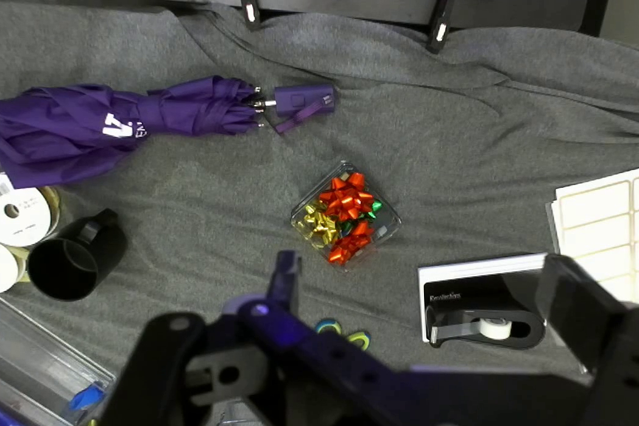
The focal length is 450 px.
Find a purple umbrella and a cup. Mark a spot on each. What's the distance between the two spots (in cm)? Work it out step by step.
Purple umbrella: pixel (64, 130), depth: about 50.4 cm
Cup: pixel (72, 259), depth: about 59.7 cm
Offset across the image: about 16.1 cm
Depth offset = 59.7 - 50.4 = 9.3 cm
Total distance = sqrt(offset across the image^2 + depth offset^2) = sqrt(16.1^2 + 9.3^2) = 18.6 cm
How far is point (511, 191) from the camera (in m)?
0.64
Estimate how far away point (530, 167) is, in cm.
62.6
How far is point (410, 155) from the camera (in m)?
0.61
